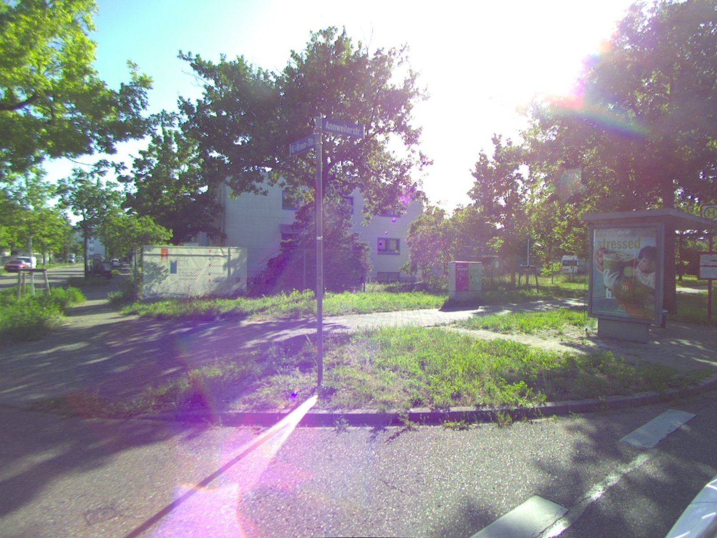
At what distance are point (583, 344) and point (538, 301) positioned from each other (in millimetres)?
8308

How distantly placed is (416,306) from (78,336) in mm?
8359

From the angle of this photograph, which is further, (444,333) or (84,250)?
(84,250)

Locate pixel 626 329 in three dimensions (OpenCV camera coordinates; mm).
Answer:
(5289, 1140, 8722)

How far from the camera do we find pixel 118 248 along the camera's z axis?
14.4 meters

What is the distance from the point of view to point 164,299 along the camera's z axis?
1325 cm

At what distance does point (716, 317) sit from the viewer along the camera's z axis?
11.6m

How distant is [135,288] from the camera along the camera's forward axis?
13.6 meters

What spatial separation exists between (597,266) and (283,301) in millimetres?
7399

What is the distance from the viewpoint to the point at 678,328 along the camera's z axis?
399 inches

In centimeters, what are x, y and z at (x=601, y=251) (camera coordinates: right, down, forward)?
(499, -34, 909)

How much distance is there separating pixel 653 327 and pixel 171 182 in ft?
83.8

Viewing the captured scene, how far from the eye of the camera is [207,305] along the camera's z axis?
11000 mm

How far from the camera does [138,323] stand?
9096 millimetres

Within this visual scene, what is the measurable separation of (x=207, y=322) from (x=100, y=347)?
2.28 m

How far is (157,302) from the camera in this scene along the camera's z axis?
12115 mm

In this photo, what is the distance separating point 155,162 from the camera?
26502mm

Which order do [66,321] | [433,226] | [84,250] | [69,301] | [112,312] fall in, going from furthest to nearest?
[84,250]
[433,226]
[69,301]
[112,312]
[66,321]

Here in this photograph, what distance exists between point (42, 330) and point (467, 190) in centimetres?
2730

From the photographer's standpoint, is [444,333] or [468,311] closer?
[444,333]

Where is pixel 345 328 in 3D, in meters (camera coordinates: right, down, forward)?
(-0.25, 1.14, 8.89)

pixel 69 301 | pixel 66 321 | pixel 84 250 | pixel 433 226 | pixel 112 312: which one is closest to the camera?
pixel 66 321

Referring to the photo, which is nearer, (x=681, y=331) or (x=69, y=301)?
(x=681, y=331)
